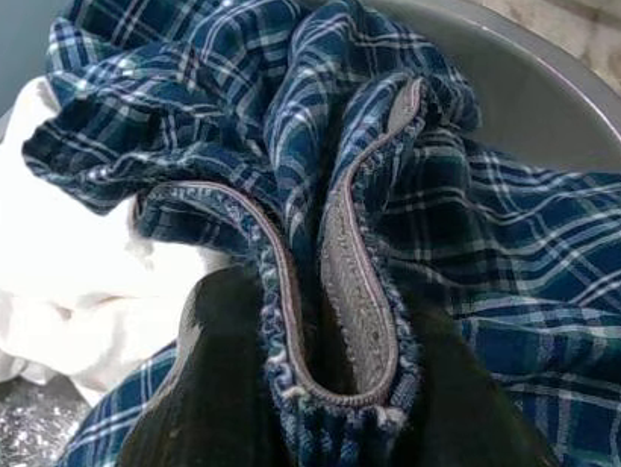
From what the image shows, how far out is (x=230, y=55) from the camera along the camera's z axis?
0.148 metres

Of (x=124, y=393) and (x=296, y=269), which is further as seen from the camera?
(x=124, y=393)

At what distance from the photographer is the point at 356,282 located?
0.072 meters

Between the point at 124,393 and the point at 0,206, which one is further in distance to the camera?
the point at 0,206

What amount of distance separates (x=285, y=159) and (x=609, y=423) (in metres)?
0.071

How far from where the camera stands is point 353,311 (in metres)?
0.070

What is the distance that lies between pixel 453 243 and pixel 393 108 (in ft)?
0.139

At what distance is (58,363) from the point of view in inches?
10.43

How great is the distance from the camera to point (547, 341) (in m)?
0.108

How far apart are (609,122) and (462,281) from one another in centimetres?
13.6

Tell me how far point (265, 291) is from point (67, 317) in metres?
0.226

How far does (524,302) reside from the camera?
11.9 cm

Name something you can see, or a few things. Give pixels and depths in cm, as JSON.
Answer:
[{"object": "white cloth", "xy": [28, 288], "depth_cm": 27.4}]

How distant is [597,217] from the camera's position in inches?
5.65

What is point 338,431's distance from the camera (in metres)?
0.058

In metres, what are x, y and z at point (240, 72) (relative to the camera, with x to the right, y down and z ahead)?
(-0.017, -0.037, 0.145)

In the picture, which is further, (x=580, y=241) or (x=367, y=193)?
(x=580, y=241)

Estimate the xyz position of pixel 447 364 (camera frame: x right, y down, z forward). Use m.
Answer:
(0.014, 0.014, 0.064)
